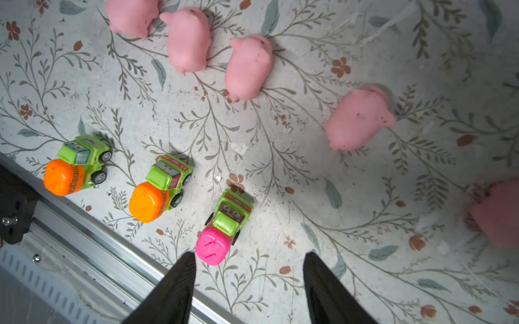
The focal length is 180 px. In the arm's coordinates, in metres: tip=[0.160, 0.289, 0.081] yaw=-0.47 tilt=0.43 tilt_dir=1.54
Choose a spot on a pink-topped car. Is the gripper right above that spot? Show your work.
Pink-topped car: at (224, 227)
Going straight down, the gripper lands at: (263, 210)
Error right in the picture ≈ -0.027 m
Error up in the picture ≈ -0.004 m
Picture right, in the arm's axes = (cos(yaw), sin(yaw)) = (cos(-0.47), sin(-0.47)) = (0.892, -0.453)
Picture up, in the arm's axes = (-sin(yaw), cos(yaw)) = (0.453, 0.892)
Move = error right · picture right + error up · picture up = -0.027 · (0.892, -0.453) + (-0.004) · (0.453, 0.892) = (-0.026, 0.009) m
Goal = tip + move = (0.160, 0.289) + (-0.026, 0.009) = (0.134, 0.298) m
Distance to move = √((-0.026)² + 0.009²) = 0.028 m
Lined up (within 0.02 m)? 0.028 ≥ 0.02, so no
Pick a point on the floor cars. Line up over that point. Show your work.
Floor cars: at (160, 188)
Going straight down, the gripper lands at: (263, 210)
Error right in the picture ≈ -0.080 m
Error up in the picture ≈ 0.023 m
Picture right, in the arm's axes = (cos(yaw), sin(yaw)) = (cos(-0.47), sin(-0.47)) = (0.892, -0.453)
Picture up, in the arm's axes = (-sin(yaw), cos(yaw)) = (0.453, 0.892)
Move = error right · picture right + error up · picture up = -0.080 · (0.892, -0.453) + 0.023 · (0.453, 0.892) = (-0.061, 0.057) m
Goal = tip + move = (0.160, 0.289) + (-0.061, 0.057) = (0.099, 0.346) m
Distance to move = √((-0.061)² + 0.057²) = 0.083 m
Lined up before moving (within 0.02 m)? 0.083 ≥ 0.02, so no
